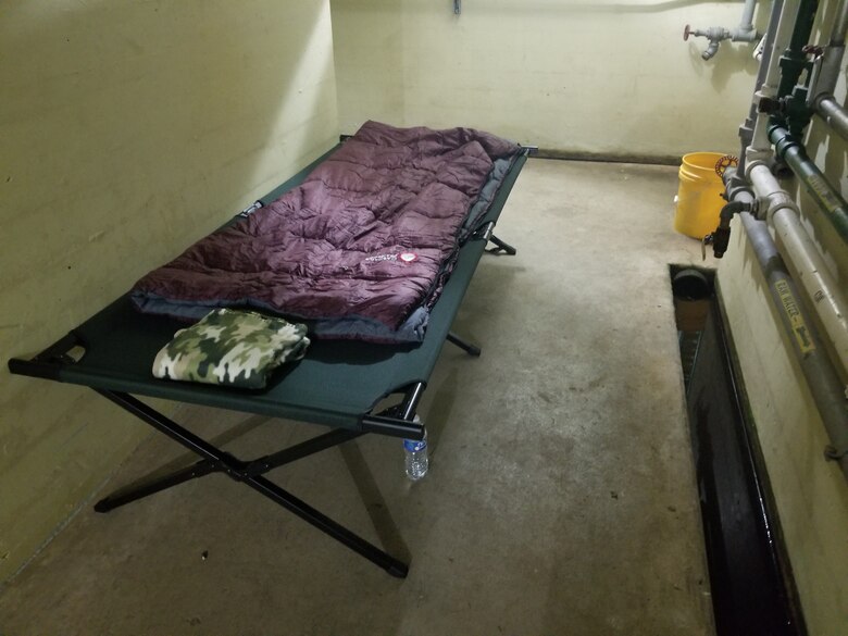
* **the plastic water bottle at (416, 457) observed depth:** 183 centimeters
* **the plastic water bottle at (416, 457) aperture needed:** 6 centimeters
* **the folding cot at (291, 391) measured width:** 65 centimeters
